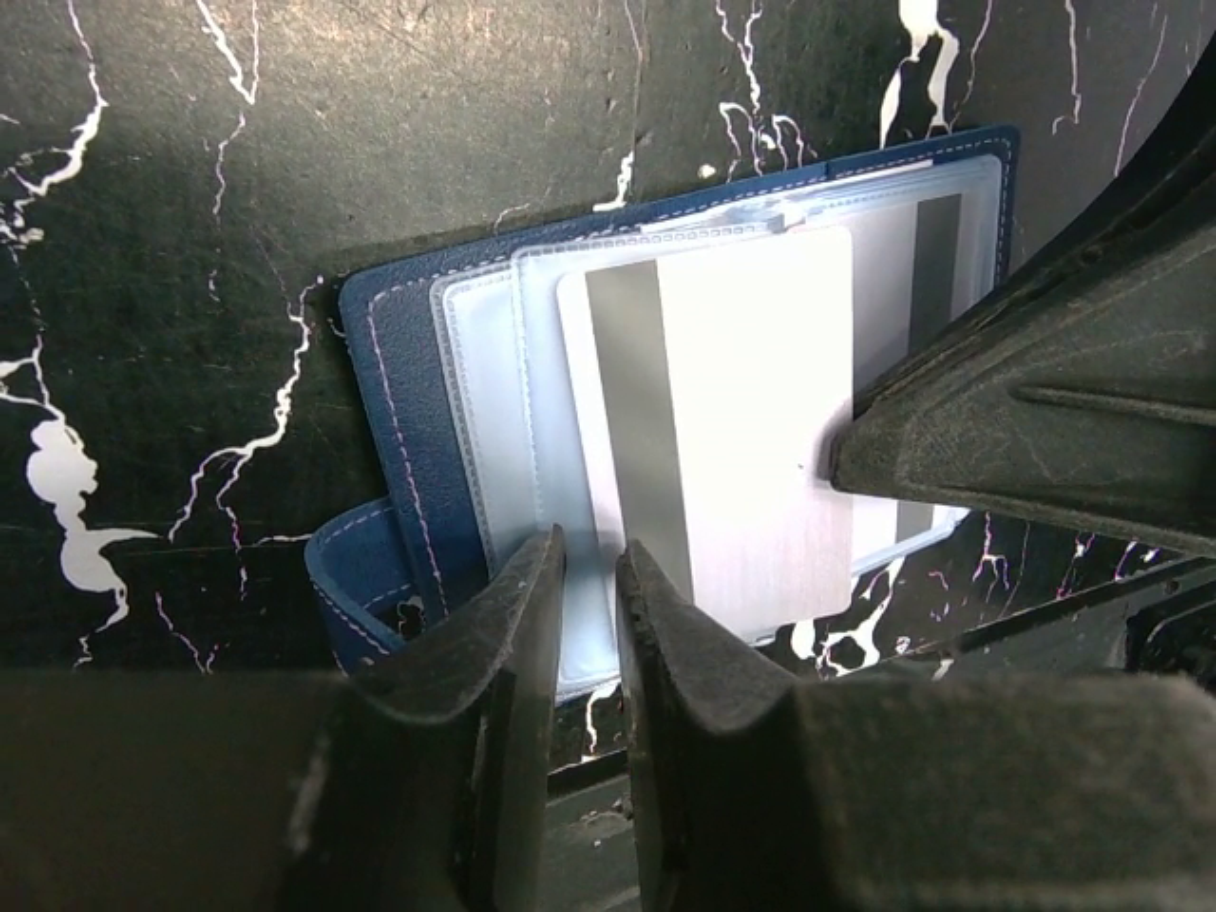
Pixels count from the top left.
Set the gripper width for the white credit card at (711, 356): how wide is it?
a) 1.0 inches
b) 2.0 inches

b)

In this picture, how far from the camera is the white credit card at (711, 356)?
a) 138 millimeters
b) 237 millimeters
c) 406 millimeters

a)

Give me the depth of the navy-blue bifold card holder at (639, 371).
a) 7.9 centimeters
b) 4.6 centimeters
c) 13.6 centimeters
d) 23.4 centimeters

c)

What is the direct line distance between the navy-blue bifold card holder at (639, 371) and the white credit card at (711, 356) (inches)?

0.6 inches

